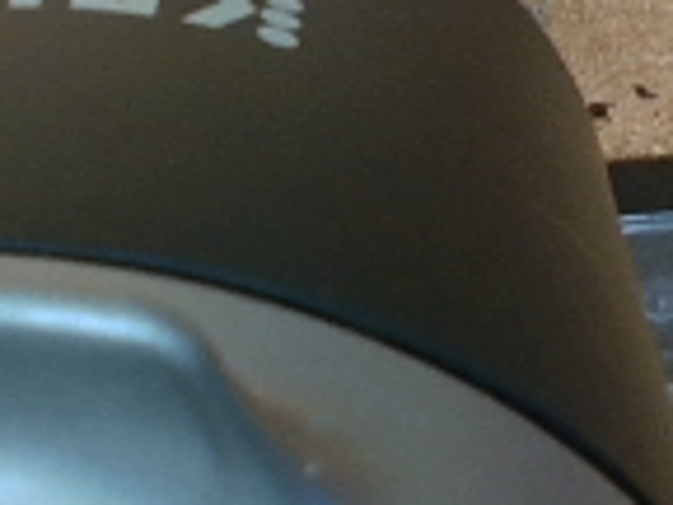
### Estimate the distance from the camera to the surface at (488, 329). In metres, please. Use a full sentence.
Measured from the camera, the surface at (488, 329) is 0.102m away.

### Can you estimate how far the surface at (7, 418) is from the surface at (670, 208), in metres? Use a full sentence.
The 3D distance between the surface at (670, 208) and the surface at (7, 418) comes to 0.330m.

### How much distance separates the camera from the surface at (413, 376), in metres? Use a full sentence.
The distance from the camera to the surface at (413, 376) comes out to 0.091m.

